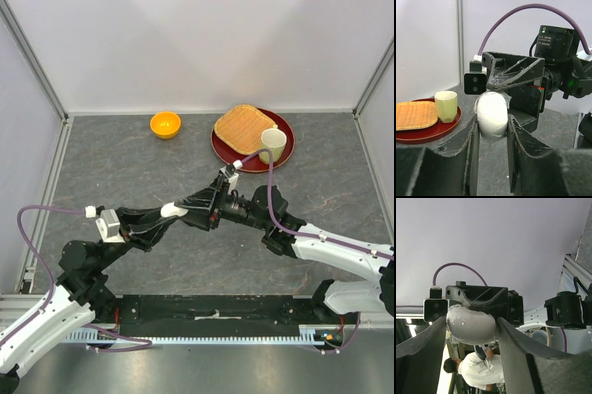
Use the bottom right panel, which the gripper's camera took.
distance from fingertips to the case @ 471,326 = 23 millimetres
